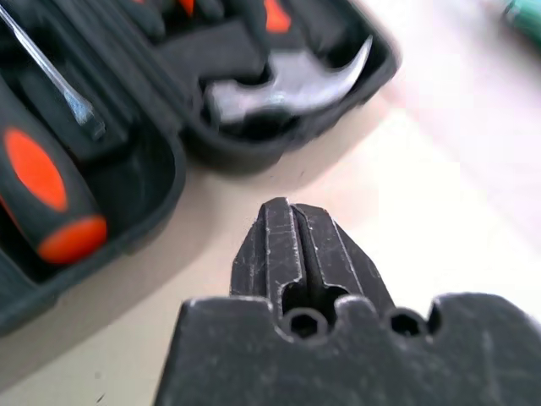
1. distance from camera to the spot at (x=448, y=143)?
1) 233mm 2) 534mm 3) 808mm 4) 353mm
1
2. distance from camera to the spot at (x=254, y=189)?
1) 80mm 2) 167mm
2
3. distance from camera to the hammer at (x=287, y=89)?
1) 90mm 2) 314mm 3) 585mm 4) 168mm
4
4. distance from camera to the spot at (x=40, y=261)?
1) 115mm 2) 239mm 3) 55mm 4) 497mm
1
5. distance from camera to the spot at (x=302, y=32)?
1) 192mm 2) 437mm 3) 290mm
1
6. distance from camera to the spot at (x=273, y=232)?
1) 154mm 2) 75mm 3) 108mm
2
